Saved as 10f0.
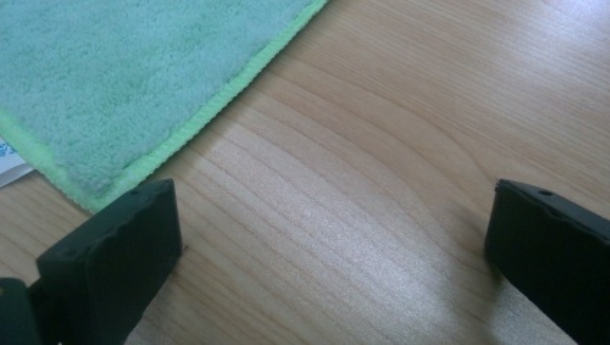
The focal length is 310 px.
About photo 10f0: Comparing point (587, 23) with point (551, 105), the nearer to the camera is point (551, 105).
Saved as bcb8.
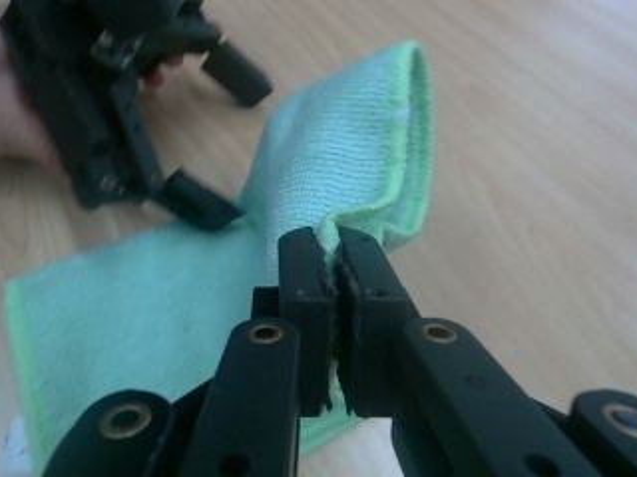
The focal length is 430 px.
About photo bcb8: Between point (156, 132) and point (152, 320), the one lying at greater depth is point (156, 132).
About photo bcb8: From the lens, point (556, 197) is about 25.2 cm away.
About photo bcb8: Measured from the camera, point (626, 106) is 29.8 cm away.
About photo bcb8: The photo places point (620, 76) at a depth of 31.5 cm.
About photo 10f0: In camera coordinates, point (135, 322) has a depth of 6.5 cm.
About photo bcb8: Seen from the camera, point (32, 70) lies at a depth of 16.8 cm.
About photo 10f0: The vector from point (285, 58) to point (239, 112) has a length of 3.3 cm.
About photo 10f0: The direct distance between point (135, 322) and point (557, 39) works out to 18.6 cm.
